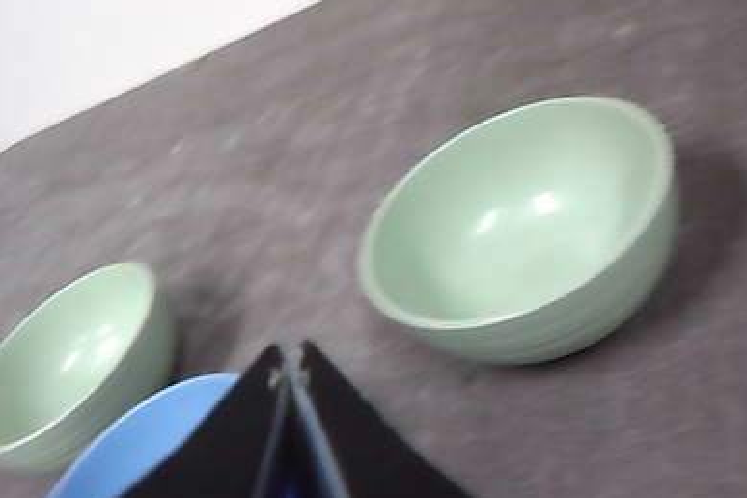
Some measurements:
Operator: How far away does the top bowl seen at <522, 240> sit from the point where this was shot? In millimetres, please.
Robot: 417 millimetres
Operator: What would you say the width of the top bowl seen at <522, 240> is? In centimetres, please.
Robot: 13.6 centimetres
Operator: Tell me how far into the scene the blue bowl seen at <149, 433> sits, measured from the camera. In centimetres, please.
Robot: 40.7 centimetres
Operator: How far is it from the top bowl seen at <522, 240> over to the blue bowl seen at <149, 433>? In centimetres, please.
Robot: 19.8 centimetres
